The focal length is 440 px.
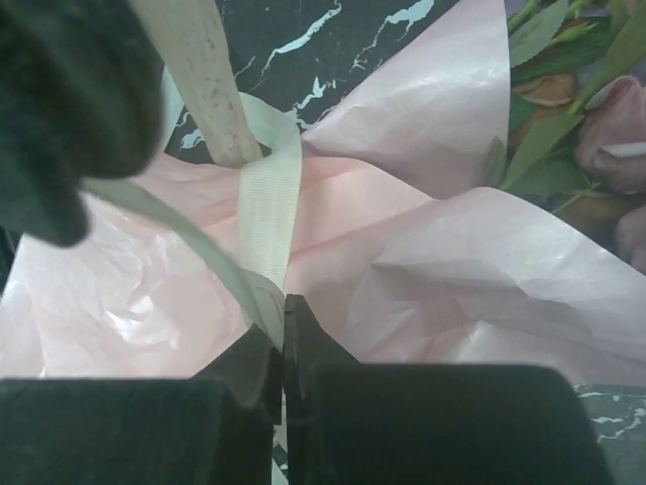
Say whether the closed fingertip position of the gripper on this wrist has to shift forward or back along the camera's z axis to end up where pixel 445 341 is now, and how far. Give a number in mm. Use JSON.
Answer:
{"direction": "forward", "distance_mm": 38}

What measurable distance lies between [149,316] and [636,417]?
250mm

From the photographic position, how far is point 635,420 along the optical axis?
0.210 metres

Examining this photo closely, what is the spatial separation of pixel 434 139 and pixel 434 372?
173 millimetres

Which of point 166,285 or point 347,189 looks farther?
point 166,285

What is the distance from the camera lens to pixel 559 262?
0.479 feet

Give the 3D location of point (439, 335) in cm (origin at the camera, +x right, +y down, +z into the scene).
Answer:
(4.9, 3.9, 18.7)

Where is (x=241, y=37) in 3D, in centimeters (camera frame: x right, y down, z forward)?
(-5.6, -14.0, 29.6)

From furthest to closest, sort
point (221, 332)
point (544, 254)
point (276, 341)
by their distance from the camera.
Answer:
point (221, 332)
point (544, 254)
point (276, 341)

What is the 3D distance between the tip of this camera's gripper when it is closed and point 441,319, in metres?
0.071

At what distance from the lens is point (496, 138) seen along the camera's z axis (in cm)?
18.5

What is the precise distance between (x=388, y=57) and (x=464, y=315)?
16.3 cm

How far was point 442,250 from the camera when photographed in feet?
0.525

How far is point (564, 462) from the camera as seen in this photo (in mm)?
31

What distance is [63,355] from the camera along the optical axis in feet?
0.843

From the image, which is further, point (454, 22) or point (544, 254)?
point (454, 22)

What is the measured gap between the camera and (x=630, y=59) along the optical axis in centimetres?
16.3

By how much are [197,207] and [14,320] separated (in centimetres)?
14.5

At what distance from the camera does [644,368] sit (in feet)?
0.520

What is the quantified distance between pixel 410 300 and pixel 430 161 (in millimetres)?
64

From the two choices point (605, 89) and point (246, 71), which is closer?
point (605, 89)

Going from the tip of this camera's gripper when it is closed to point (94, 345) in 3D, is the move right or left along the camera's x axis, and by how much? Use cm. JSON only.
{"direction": "left", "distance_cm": 12.6}

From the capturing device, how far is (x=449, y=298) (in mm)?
171

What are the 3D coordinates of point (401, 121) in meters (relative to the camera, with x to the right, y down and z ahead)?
(0.033, -0.052, 0.192)

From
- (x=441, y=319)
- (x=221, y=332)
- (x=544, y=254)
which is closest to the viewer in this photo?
(x=544, y=254)

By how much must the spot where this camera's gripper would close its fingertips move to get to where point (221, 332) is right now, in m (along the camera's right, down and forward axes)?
(-0.043, 0.029, 0.089)

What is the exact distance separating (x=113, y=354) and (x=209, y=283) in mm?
77
